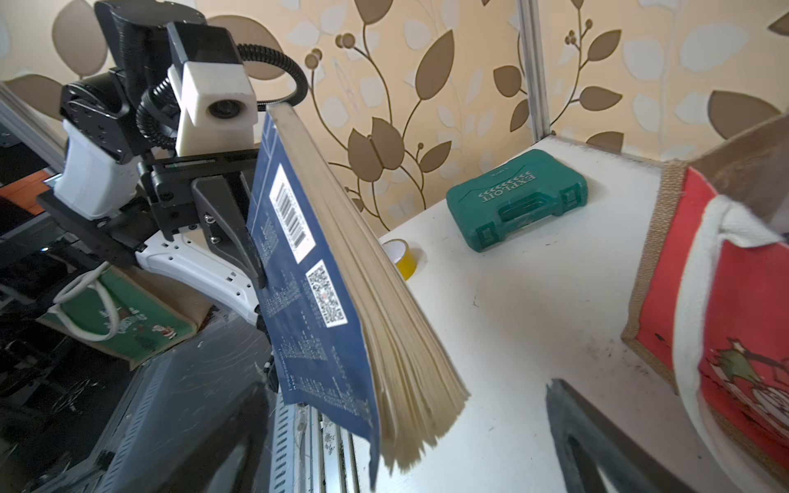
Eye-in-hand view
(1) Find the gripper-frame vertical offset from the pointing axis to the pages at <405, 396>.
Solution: down: 2.2 cm
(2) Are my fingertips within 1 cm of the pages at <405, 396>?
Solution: no
